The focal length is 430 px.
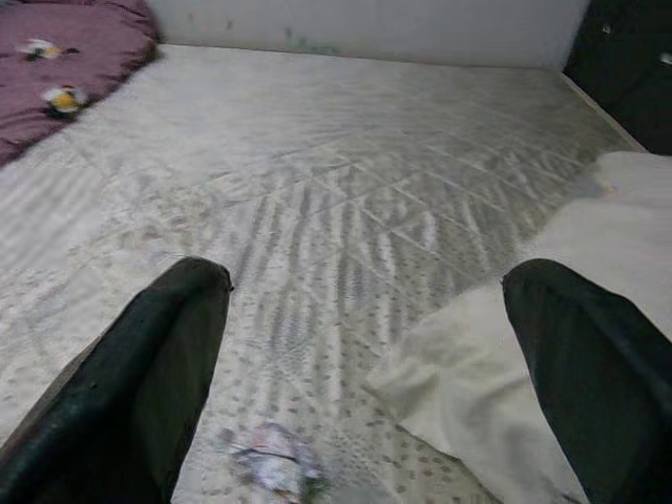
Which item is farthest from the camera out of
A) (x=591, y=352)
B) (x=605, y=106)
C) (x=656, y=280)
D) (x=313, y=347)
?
(x=605, y=106)

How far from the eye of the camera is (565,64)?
1289 mm

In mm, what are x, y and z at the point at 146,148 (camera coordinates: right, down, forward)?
(-367, -198, 828)

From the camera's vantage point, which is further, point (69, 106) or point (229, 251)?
point (69, 106)

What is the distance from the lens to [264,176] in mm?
766

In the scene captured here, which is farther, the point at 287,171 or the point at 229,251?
the point at 287,171

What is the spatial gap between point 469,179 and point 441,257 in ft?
0.822

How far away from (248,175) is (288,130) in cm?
19.5

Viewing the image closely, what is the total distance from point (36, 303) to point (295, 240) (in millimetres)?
336

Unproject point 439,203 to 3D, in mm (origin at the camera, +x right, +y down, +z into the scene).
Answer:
(177, -81, 731)

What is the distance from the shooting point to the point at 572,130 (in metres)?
0.988

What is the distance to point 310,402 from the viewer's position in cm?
43.7

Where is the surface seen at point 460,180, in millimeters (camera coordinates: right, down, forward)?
(232, -131, 797)

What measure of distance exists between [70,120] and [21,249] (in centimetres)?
43.1

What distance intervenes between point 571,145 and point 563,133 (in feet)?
0.174

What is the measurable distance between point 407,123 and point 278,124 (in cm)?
29.2

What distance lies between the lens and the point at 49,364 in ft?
1.512

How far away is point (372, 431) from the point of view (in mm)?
417

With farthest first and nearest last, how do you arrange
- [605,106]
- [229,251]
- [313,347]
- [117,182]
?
[605,106]
[117,182]
[229,251]
[313,347]

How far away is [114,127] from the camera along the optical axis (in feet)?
2.910

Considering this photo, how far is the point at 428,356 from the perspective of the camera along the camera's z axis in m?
0.407

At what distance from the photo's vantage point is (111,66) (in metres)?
1.068

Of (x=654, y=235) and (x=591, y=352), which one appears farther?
(x=654, y=235)
